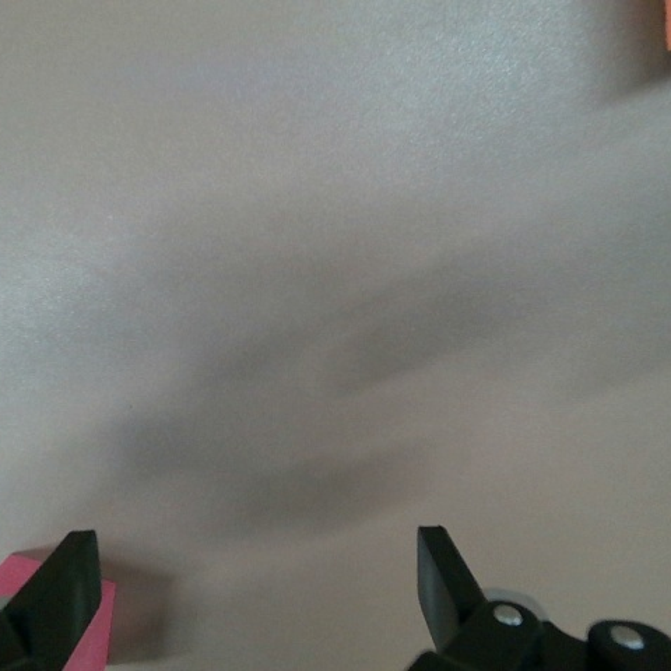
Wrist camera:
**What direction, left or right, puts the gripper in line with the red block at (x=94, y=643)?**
left

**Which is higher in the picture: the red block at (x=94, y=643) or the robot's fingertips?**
the robot's fingertips

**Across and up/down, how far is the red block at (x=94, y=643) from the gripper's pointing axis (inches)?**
left by 3.5 and down by 4.1

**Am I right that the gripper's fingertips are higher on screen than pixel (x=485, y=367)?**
no

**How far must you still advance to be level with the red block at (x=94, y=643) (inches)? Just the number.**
3.6

